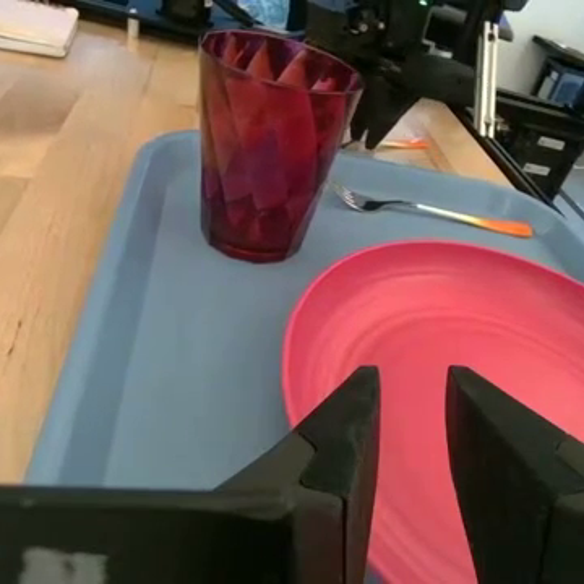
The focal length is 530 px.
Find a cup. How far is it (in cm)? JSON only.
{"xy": [279, 94], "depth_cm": 25.9}
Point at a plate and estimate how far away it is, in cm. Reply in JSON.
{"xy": [419, 307], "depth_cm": 31.9}
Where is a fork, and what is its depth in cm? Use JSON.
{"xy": [362, 203], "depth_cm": 43.1}
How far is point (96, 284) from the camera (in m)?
0.241
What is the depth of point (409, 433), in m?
0.254
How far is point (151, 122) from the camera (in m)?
0.451
